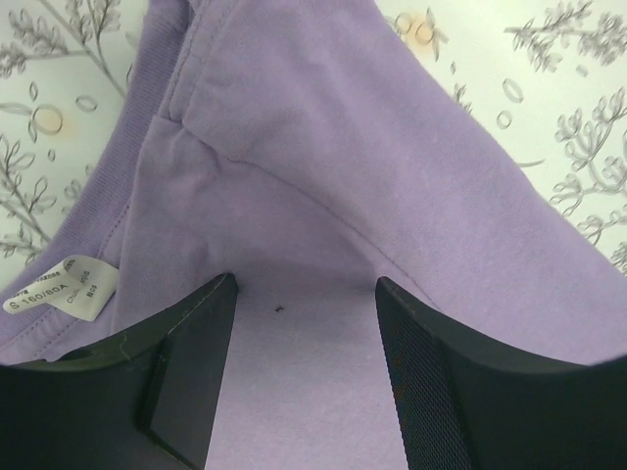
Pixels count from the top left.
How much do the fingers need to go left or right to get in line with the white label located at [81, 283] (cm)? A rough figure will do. That's 8 cm left.
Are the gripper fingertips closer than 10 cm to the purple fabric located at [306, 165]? Yes.
